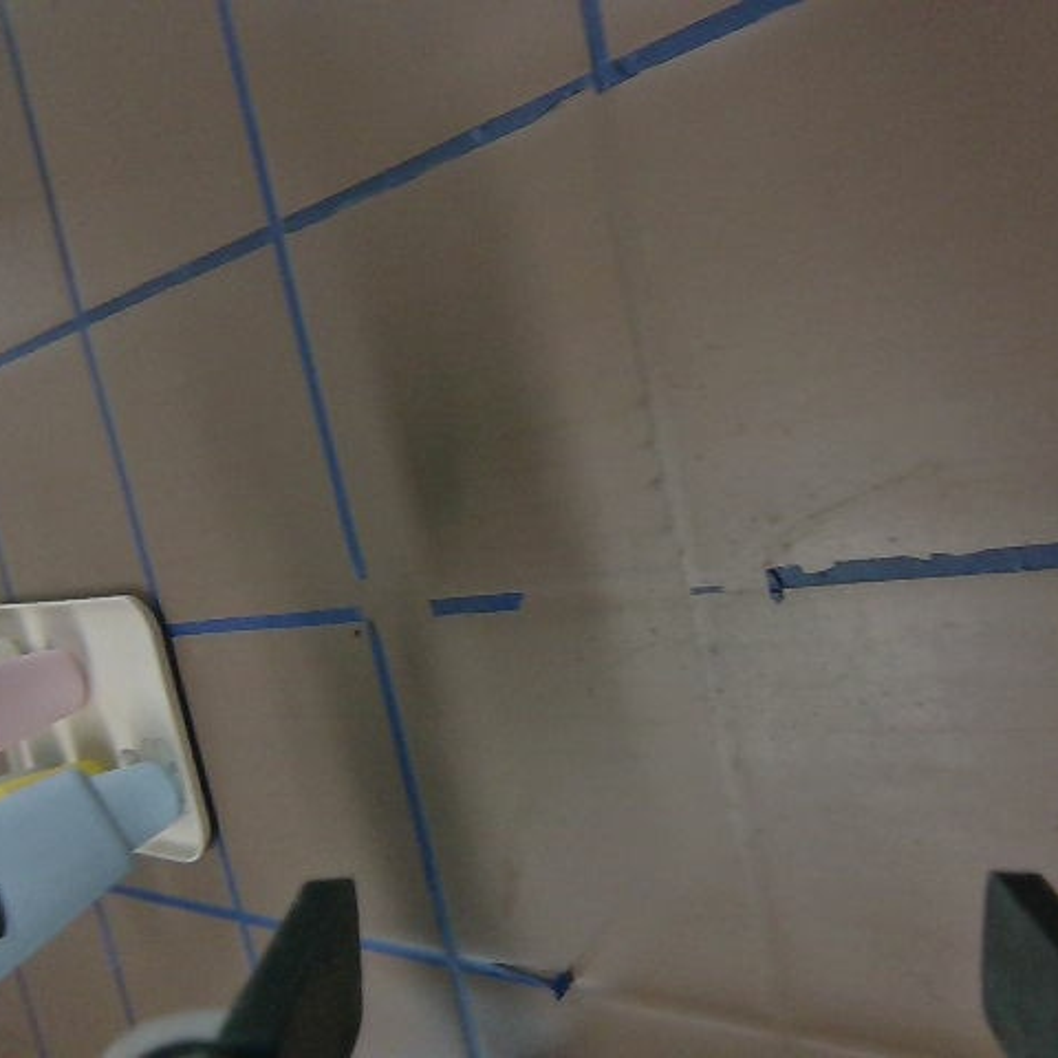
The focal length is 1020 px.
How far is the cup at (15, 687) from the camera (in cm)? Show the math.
True size ≈ 6.4 cm
Endpoints: (10, 659), (26, 737)
Size in the image = √((26 - 10)² + (737 - 659)²) = 80 px
Depth = focal length · true size / size in the image = 1020 · 6.4 / 80 = 81.6 cm
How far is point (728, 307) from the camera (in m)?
0.450
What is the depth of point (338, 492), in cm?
62.9
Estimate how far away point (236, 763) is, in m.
0.765
